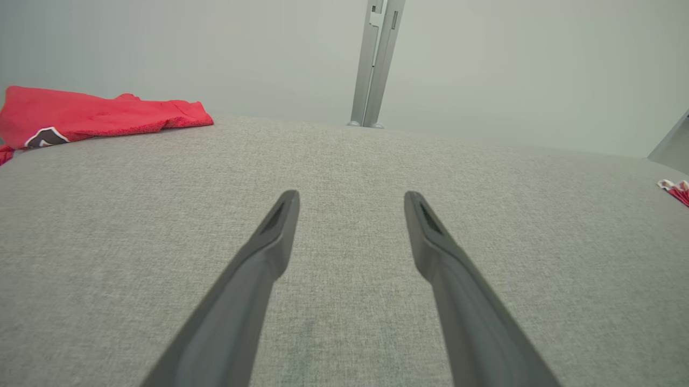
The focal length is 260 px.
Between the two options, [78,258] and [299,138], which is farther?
[299,138]

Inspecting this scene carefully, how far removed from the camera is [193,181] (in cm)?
23.5

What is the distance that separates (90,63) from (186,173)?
615 millimetres

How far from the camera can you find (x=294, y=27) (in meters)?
0.567

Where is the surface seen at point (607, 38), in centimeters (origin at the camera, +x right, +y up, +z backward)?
(63.8, 35.0, -59.6)

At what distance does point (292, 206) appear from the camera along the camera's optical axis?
0.096m

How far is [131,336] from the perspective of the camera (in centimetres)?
13.6

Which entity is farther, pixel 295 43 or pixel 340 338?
pixel 295 43

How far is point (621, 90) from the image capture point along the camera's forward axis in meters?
0.677

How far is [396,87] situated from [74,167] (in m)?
0.610

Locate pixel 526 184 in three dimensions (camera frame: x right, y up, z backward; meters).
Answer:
(0.214, 0.000, -0.302)

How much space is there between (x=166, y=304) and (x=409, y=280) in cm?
15.2

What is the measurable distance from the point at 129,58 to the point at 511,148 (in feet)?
2.631

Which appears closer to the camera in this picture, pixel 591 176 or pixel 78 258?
pixel 78 258

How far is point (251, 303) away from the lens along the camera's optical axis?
2.62 inches

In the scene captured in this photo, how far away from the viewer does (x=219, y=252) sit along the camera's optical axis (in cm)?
18.1

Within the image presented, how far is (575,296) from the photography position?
0.188 metres
